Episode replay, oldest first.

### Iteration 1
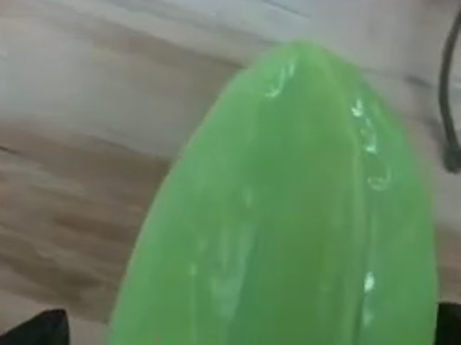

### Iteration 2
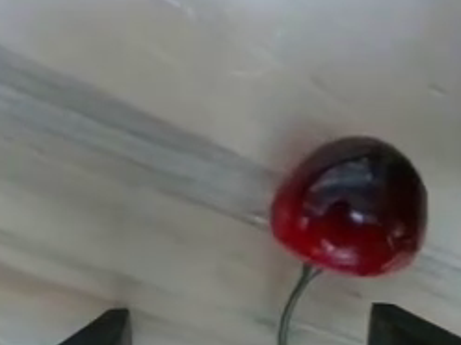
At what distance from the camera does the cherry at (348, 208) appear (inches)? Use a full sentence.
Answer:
From the lens, the cherry at (348, 208) is about 3.7 in away.
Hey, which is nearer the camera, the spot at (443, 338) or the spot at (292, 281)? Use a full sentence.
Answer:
Of the spot at (443, 338) and the spot at (292, 281), the lower depth value goes to the spot at (443, 338).
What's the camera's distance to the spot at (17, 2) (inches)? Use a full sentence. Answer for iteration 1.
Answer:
The depth of the spot at (17, 2) is 4.1 in.
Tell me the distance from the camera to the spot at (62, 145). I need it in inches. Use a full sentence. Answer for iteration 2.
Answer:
Seen from the camera, the spot at (62, 145) lies at a depth of 3.9 in.
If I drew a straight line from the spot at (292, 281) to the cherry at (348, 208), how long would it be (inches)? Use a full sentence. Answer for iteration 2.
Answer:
The estimated distance from the cherry at (348, 208) to the spot at (292, 281) is 1.0 in.
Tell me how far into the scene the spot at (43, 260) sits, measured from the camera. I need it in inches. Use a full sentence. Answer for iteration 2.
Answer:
The picture puts the spot at (43, 260) at a depth of 4.1 in.
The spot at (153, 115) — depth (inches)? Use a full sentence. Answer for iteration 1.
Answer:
The spot at (153, 115) lies at roughly 4.3 in from the camera.
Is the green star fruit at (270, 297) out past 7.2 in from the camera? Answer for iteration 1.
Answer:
No.
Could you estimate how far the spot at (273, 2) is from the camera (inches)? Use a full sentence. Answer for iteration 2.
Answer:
Seen from the camera, the spot at (273, 2) lies at a depth of 4.0 in.
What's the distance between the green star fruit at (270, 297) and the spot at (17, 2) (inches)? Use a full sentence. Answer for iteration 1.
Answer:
Going straight from the green star fruit at (270, 297) to the spot at (17, 2) covers 2.6 in.
